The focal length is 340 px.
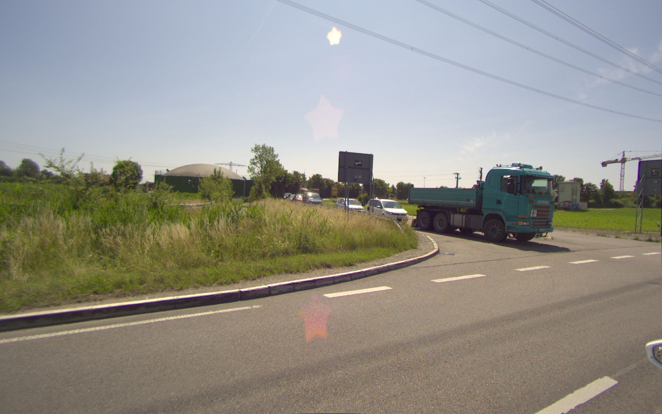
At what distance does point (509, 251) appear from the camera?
12143 mm

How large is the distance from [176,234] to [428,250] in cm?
737

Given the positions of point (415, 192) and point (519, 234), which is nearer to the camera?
point (519, 234)

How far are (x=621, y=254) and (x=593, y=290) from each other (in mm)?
8025

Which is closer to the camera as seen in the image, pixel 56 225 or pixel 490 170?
pixel 56 225

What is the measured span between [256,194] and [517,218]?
42.7 m

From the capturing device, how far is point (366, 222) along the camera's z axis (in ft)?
44.1

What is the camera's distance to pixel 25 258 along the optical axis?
6.07 m

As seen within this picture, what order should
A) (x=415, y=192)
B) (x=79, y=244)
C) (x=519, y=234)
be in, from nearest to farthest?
1. (x=79, y=244)
2. (x=519, y=234)
3. (x=415, y=192)

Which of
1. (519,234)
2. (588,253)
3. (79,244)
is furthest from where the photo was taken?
(519,234)

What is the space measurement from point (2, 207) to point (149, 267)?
3.22 metres

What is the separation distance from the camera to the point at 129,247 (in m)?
7.51

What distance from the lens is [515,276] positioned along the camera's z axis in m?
7.72

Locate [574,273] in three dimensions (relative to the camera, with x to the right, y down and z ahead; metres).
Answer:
(5.85, 1.49, 8.22)

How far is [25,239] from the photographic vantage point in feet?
21.8

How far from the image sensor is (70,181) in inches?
531

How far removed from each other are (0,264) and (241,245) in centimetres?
431

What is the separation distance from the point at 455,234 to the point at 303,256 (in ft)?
37.6

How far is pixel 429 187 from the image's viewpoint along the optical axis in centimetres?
1932

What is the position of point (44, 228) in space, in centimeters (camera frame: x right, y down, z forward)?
(-552, 35, 650)

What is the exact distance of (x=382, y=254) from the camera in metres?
9.85

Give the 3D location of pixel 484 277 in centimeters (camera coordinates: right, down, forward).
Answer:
(338, 147, 759)

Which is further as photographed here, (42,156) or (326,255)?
(42,156)
